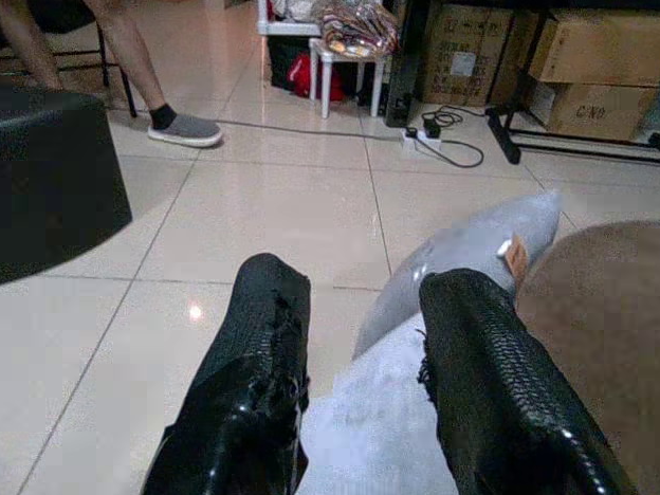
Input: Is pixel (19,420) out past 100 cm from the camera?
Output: no
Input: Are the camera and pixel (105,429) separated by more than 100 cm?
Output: no
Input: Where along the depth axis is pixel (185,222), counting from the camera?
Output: 106.5 cm
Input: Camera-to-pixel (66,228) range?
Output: 91.4 cm
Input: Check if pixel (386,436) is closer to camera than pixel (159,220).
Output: yes
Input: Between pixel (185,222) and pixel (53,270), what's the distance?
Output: 29.5 cm
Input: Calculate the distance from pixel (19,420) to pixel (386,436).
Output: 64.2 cm
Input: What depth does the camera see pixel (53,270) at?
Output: 91.9 cm
